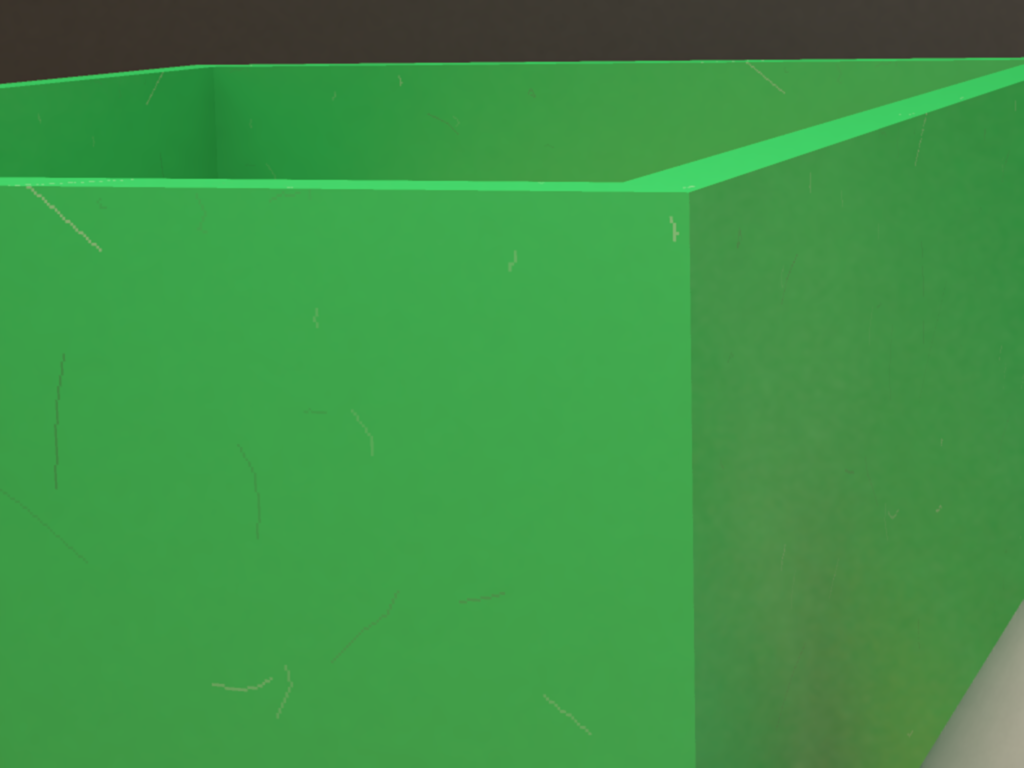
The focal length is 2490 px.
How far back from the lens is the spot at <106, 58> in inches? 41.1 inches
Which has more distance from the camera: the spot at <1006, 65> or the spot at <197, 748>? the spot at <1006, 65>
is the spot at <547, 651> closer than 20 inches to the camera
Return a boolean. true
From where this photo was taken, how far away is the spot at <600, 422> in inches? 11.9 inches
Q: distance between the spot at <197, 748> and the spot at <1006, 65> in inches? 14.9 inches
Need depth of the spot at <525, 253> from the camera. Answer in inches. 11.9 inches
